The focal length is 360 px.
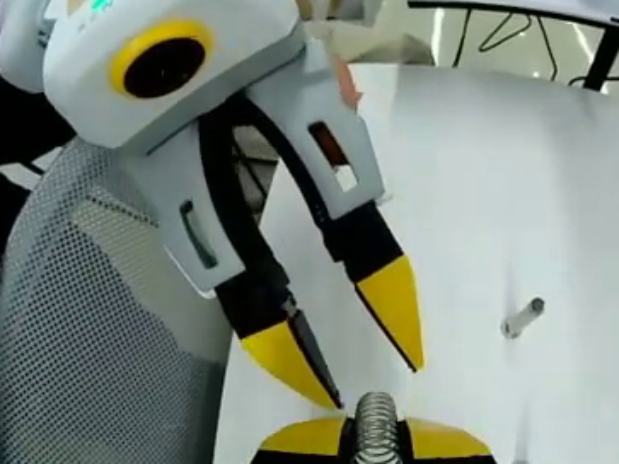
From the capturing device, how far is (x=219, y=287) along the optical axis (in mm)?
133

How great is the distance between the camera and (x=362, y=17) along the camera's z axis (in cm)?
173.4

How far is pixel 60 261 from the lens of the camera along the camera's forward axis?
197 mm

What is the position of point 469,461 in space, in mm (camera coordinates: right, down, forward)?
(37, 56, 69)

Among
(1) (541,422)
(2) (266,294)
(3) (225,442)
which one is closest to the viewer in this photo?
(2) (266,294)

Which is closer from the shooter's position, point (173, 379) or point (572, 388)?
point (572, 388)

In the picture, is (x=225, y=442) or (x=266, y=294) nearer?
(x=266, y=294)

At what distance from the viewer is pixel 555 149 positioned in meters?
0.303

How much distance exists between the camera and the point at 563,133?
310mm

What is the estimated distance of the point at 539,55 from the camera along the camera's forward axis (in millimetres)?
1440

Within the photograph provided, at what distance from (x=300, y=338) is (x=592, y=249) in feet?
0.902

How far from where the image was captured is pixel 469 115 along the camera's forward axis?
13.53 inches

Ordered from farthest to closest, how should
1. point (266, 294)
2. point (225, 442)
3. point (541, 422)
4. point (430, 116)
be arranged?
point (430, 116) > point (225, 442) > point (541, 422) > point (266, 294)

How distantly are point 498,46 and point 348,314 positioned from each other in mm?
1857

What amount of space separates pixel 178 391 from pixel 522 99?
0.456 meters

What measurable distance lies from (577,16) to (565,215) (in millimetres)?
191

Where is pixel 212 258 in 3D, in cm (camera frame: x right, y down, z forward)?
(-3.7, 0.9, 13.4)

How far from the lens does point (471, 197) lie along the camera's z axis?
296 millimetres

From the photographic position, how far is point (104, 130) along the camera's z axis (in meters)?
0.094

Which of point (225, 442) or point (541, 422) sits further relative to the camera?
point (225, 442)

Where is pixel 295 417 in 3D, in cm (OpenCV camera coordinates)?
(-1.4, 13.5, 24.1)

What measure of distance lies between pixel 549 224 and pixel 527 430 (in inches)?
7.02

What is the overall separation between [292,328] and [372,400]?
0.132 feet
